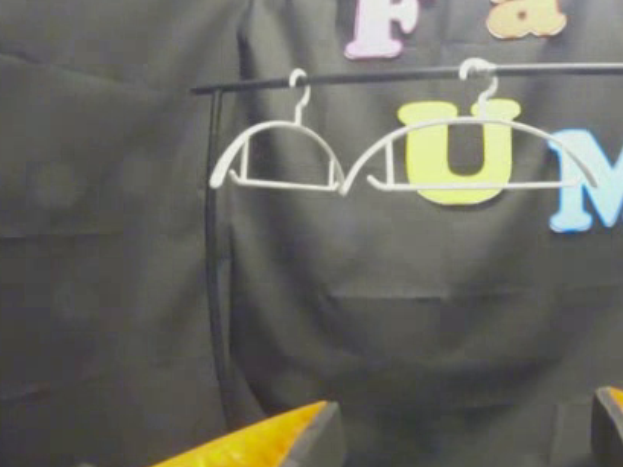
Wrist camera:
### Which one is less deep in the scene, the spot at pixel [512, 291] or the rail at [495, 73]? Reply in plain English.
The rail at [495, 73] is in front.

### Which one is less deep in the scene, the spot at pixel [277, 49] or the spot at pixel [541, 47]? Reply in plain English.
The spot at pixel [541, 47] is in front.

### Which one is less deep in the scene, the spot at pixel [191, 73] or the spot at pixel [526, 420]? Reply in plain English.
The spot at pixel [526, 420] is in front.

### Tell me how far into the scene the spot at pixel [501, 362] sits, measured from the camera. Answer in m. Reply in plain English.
I'd say 1.169 m.

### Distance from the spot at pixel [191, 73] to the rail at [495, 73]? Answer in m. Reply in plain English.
It's about 0.990 m.

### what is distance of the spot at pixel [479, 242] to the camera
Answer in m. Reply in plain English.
About 1.216 m.

